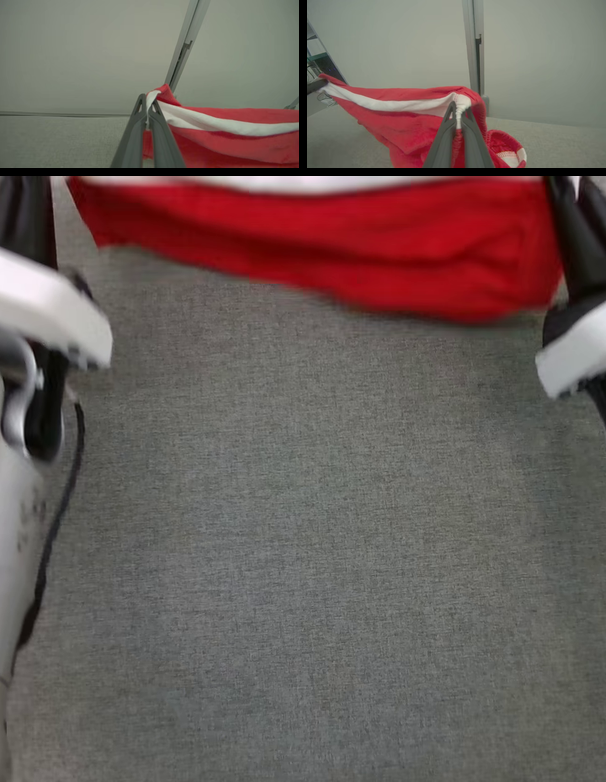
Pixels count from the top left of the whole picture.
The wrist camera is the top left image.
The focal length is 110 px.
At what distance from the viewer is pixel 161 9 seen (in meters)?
0.307

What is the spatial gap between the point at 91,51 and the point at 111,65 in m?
0.069

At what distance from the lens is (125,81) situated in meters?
0.420

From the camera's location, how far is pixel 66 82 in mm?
379

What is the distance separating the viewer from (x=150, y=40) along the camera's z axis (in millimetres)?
353

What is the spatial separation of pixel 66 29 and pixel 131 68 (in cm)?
20.4

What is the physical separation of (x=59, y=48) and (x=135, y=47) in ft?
0.718

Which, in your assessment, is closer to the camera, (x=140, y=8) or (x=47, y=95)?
(x=140, y=8)

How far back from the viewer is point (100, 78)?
39.2 centimetres

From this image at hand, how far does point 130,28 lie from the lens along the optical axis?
1.055ft

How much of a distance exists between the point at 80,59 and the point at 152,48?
22.5cm

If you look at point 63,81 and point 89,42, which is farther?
point 63,81

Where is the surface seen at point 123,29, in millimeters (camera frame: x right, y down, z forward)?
(-73, -170, 319)

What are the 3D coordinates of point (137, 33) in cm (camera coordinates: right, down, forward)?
(-3.6, -16.3, 33.4)

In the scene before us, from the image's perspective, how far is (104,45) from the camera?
33.4 centimetres

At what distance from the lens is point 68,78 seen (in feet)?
1.221

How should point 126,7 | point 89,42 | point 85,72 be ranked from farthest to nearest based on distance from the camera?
point 85,72
point 89,42
point 126,7

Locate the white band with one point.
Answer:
(222, 127)
